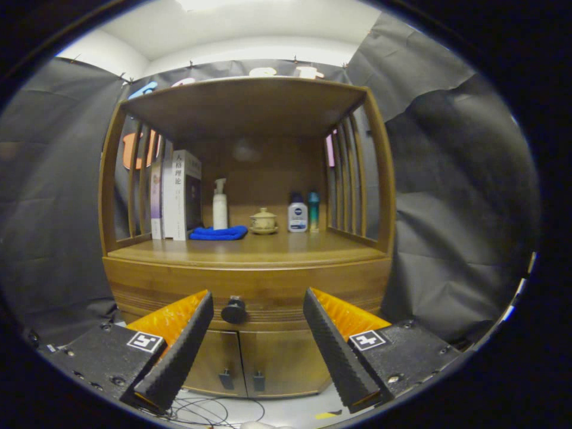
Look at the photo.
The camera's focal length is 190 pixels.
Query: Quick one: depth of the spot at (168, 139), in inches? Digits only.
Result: 20.1
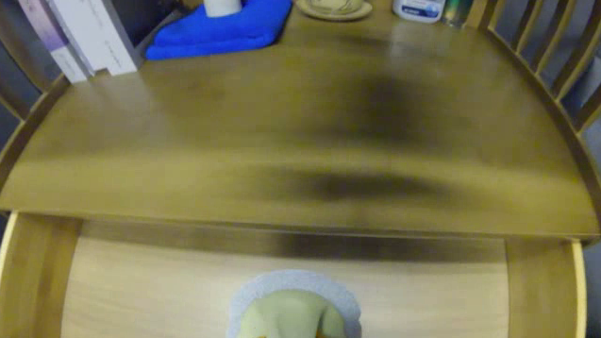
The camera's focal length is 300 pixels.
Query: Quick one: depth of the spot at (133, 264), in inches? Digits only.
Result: 10.9
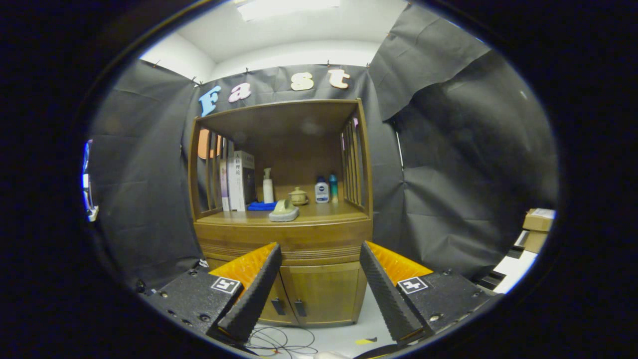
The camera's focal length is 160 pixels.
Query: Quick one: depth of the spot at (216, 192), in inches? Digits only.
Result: 21.2
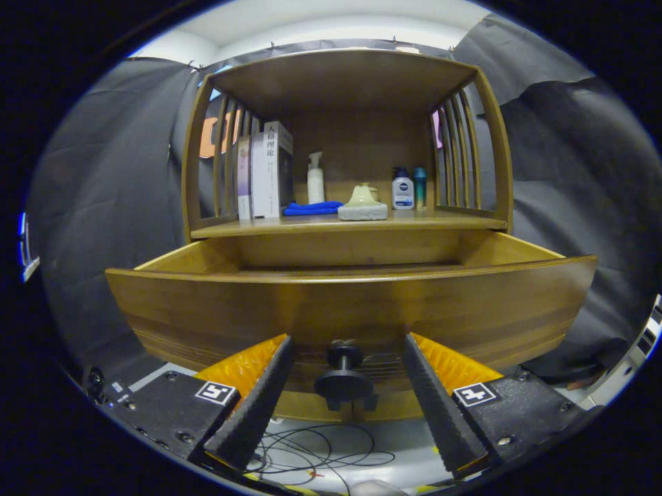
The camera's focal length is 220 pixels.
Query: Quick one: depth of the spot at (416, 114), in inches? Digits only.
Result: 21.2
